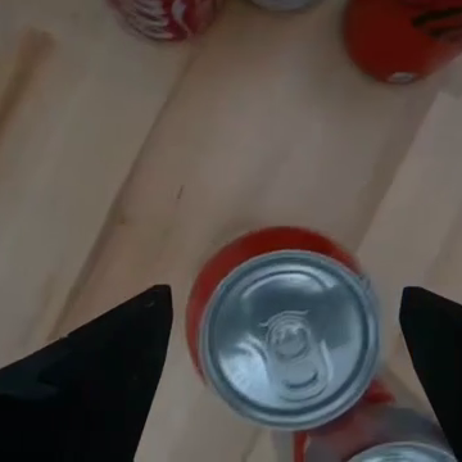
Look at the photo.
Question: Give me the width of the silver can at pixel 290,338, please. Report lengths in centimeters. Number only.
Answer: 5.3

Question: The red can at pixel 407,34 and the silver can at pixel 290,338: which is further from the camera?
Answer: red can

